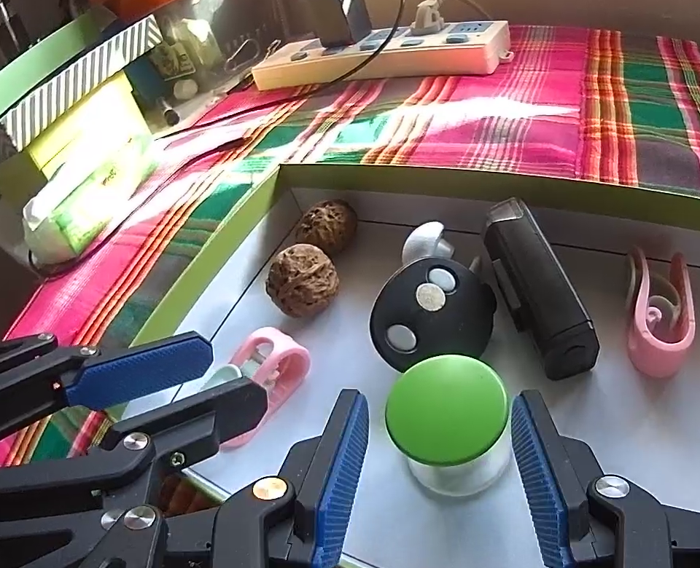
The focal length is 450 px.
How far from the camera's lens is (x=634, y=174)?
0.622ft

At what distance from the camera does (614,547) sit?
0.06 m

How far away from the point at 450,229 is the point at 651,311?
3.74 inches

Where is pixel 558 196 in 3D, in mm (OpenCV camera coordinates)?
(77, -34, 154)

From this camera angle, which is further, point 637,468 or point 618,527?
point 637,468

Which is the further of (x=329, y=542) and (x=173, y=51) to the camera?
(x=173, y=51)

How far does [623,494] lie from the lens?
0.06 meters

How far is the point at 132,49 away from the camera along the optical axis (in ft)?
1.32

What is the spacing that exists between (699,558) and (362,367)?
0.13 meters

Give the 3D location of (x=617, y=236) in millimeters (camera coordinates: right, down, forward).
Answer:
(102, -19, 150)

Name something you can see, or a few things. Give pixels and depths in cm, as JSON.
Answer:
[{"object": "pink clip case", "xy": [270, 373], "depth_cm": 15.7}, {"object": "pink clamp", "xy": [658, 319], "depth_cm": 11.9}, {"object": "green-lidded jar", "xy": [448, 410], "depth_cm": 11.1}]

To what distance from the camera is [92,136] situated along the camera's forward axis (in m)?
0.41

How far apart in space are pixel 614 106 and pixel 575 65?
0.255 ft

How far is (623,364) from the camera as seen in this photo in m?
0.13

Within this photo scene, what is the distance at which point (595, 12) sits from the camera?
36.9 cm

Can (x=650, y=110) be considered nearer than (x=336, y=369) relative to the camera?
No

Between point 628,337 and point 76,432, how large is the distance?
0.26m

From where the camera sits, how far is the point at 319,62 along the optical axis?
0.38m
